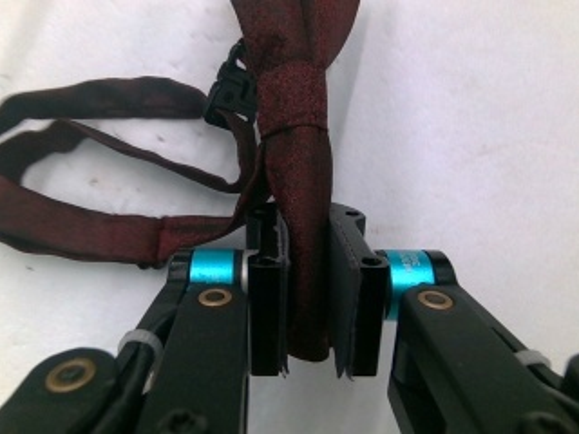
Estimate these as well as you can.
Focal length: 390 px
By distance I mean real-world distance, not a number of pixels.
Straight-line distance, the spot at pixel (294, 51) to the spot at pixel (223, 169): 6 centimeters.
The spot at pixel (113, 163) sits 14 centimeters from the camera.
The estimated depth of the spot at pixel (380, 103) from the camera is 13 centimeters.
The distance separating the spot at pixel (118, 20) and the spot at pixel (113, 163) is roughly 6 centimeters.
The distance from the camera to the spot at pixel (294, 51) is 9 centimeters.
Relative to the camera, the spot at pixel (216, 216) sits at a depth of 12 centimeters.
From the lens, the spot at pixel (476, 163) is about 13 centimeters away.
